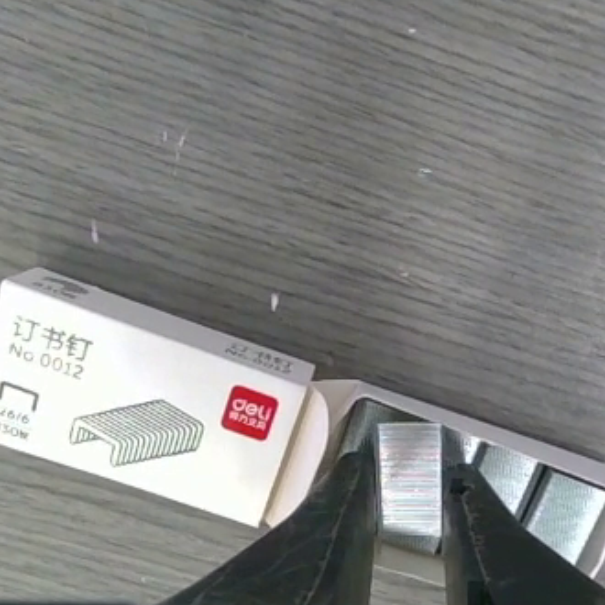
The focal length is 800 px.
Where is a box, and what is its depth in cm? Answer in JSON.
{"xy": [145, 400], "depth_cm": 13.8}
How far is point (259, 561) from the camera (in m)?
0.094
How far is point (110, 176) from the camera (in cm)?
14.1
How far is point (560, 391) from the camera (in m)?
0.156
